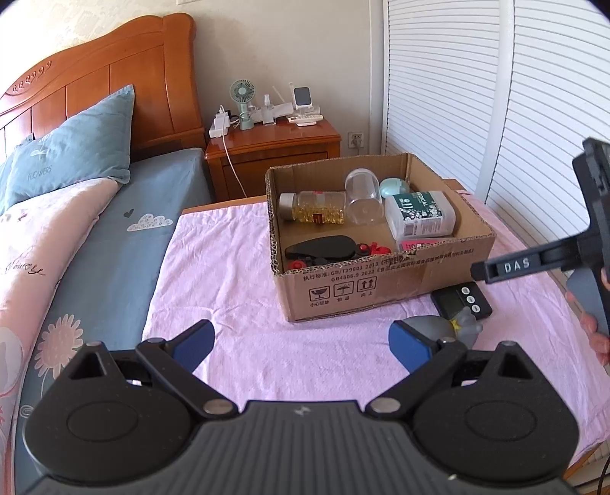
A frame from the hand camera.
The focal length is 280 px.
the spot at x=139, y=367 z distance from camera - 0.080 m
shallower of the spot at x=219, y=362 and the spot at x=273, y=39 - The spot at x=219, y=362
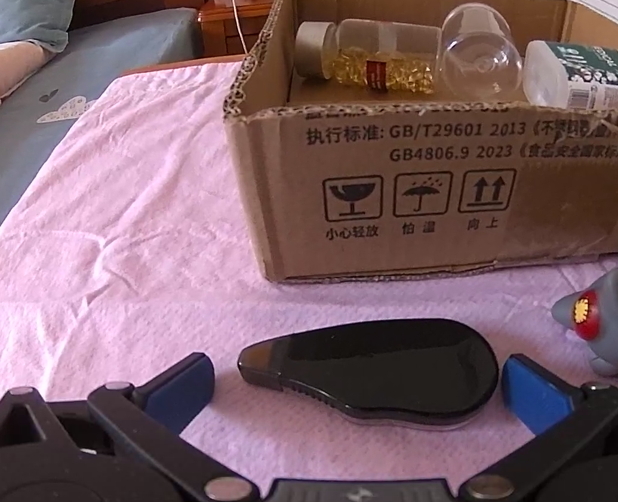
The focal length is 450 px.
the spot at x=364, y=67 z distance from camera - 0.261 m
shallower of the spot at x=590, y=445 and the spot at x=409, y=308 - The spot at x=590, y=445
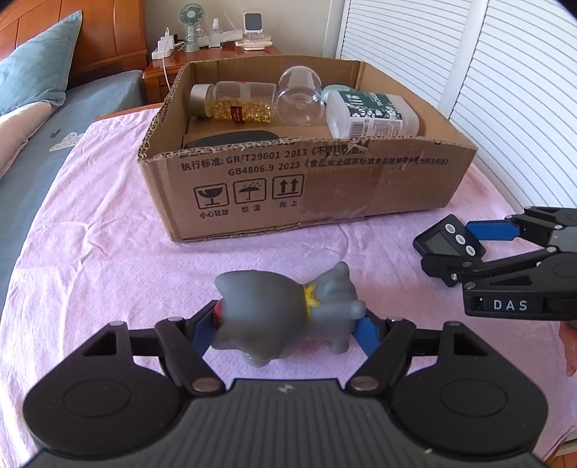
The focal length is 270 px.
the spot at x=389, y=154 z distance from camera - 0.161 m
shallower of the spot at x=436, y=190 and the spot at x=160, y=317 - The spot at x=160, y=317
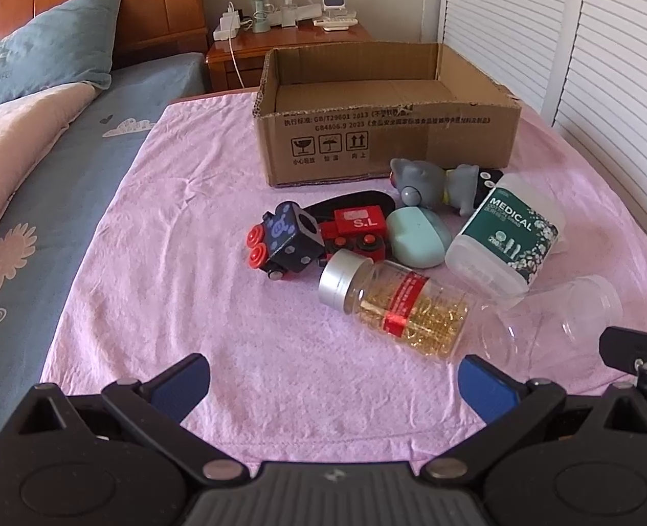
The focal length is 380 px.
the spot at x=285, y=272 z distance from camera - 0.267 m
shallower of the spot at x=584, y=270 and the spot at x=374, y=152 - The spot at x=584, y=270
